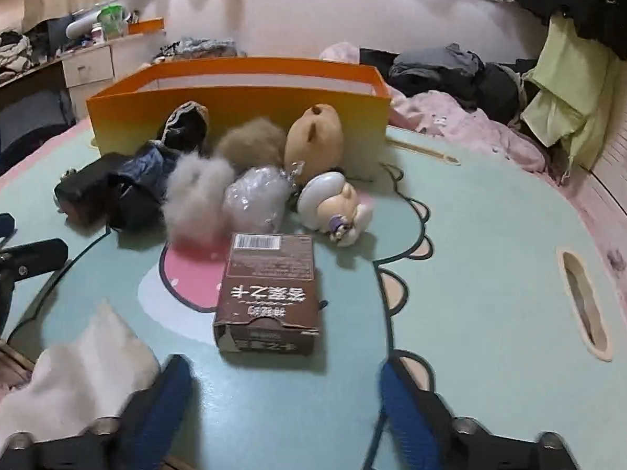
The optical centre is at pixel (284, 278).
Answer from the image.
Where is the fluffy white toy located with respect to the camera? Answer as x, y, z in inches, with axes x right, y up, z backward.
(-1.7, 1.5, -6.0)
Tell me the x, y and z of the small figurine as seen from the camera, in inches, with x right, y up, z backward.
(1.1, 1.4, -6.2)
Compute the position of the plush bear relative to the camera in inches. Axis convention: x right, y up, z backward.
(0.6, 2.9, -6.2)
